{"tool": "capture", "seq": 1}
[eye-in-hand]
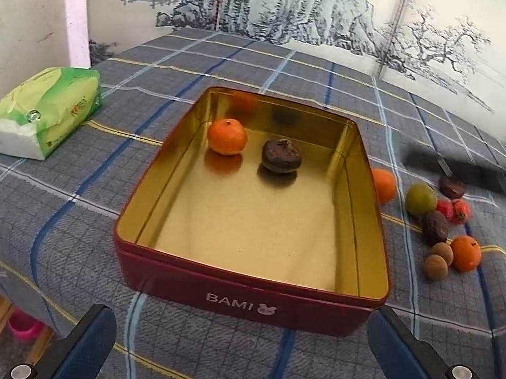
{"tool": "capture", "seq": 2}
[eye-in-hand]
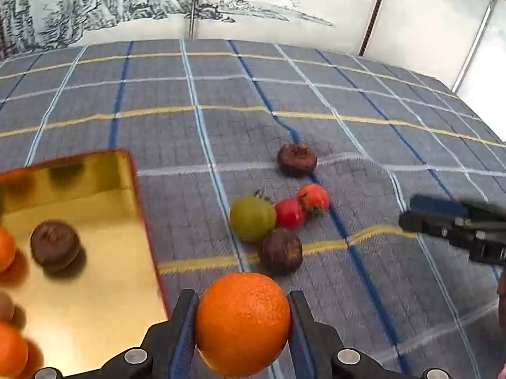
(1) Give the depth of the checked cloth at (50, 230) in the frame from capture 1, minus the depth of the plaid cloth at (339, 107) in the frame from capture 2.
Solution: -9.0 in
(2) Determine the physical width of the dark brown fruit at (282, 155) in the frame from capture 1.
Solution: 1.6 in
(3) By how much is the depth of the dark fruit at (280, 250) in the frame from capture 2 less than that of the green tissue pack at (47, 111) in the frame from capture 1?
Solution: 1.5 in
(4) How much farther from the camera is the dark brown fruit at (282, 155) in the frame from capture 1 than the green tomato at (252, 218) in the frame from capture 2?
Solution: 2.2 in
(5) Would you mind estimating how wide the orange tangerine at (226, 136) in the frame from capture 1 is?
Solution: 1.6 in
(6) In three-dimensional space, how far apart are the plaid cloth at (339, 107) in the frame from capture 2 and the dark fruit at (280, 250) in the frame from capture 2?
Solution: 12.8 in
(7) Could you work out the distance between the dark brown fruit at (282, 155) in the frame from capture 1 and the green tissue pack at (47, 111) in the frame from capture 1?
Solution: 10.1 in
